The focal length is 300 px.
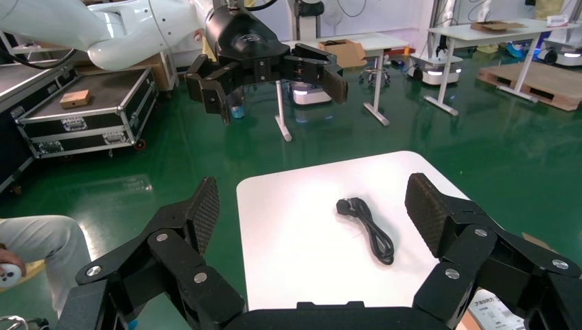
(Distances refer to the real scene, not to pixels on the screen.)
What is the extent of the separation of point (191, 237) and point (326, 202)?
698mm

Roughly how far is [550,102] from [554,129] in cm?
44.2

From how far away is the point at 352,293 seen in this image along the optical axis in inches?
22.59

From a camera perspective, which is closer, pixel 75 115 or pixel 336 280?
pixel 336 280

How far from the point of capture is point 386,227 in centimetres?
71.0

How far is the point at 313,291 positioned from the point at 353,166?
17.74 inches

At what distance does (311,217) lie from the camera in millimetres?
752

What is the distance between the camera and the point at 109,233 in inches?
58.71

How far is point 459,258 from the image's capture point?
86mm

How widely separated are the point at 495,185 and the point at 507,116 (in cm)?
103.6

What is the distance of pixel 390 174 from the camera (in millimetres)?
885

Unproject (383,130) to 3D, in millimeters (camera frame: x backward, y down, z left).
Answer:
(-2256, -282, -686)

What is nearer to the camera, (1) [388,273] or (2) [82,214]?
(1) [388,273]

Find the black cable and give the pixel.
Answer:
(369, 230)

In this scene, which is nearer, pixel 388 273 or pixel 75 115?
pixel 388 273

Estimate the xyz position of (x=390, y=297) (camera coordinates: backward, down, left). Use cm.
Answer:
(-56.3, 24.4, -18.5)

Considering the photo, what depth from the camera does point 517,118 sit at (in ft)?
7.647

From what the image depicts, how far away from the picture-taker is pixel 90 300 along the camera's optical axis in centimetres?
7.6
